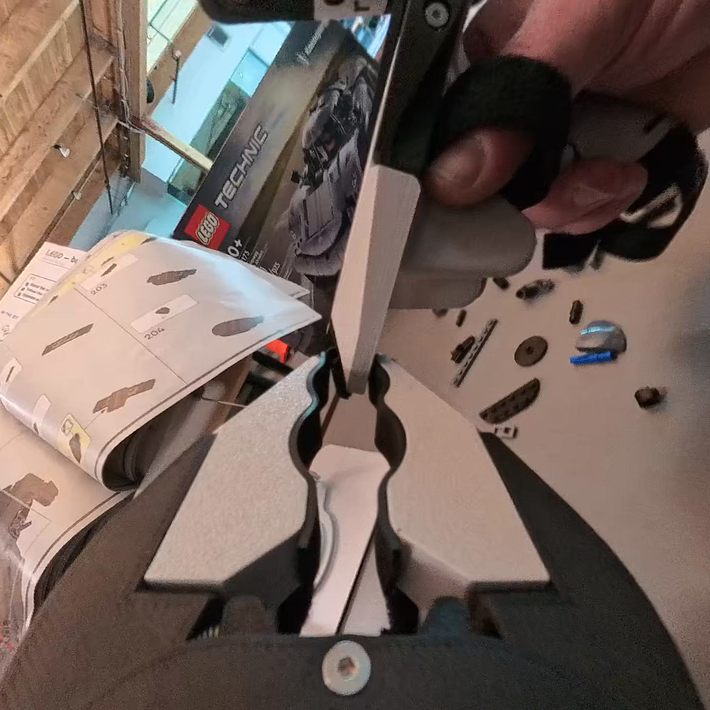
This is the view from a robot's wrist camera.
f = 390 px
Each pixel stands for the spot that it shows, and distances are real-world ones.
measured distance the spot at pixel [255, 95] to the spot at pixel [89, 500]: 485 mm
the spot at pixel [293, 701] to the spot at pixel [76, 107] dist: 6702 mm
depth reading for the spot at pixel [250, 332]: 317 mm
depth reading for the spot at pixel [76, 107]: 5042 mm
